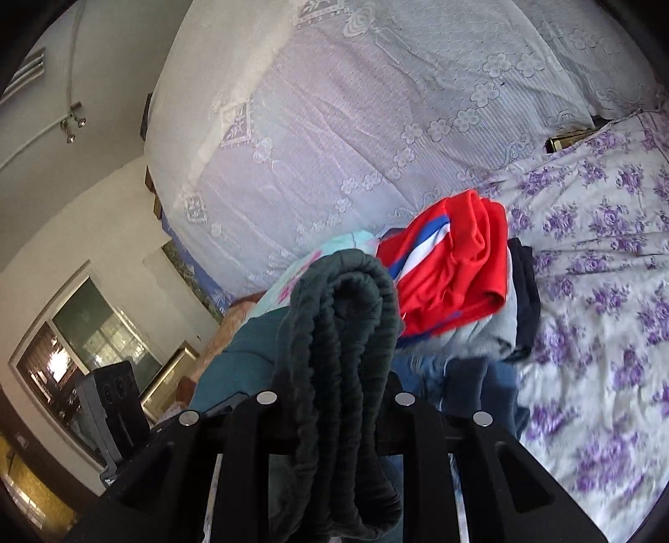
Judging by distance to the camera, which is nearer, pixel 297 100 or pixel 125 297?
pixel 297 100

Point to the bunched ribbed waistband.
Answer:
[343, 326]

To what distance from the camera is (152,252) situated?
5.076ft

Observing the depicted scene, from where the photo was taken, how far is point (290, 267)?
0.888 metres

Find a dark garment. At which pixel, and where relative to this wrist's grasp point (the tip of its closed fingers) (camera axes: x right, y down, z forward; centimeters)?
(525, 293), offset (23.7, -2.7, 13.2)

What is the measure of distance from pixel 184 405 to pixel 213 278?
654 millimetres

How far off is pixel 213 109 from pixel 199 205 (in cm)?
40.7

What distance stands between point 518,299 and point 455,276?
0.357ft

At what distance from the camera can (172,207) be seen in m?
0.986

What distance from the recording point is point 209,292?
5.122 ft

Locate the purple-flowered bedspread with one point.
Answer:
(606, 251)

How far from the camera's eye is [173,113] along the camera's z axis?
698 millimetres

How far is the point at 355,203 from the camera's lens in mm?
625

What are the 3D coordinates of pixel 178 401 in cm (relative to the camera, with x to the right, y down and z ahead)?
(-66.5, 48.8, 85.7)

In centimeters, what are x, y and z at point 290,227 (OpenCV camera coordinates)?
(-14.2, -18.1, 78.4)

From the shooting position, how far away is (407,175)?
0.498m

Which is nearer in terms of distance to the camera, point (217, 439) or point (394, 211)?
point (217, 439)

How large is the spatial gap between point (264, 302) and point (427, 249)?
23.67 inches

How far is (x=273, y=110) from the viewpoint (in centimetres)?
52.8
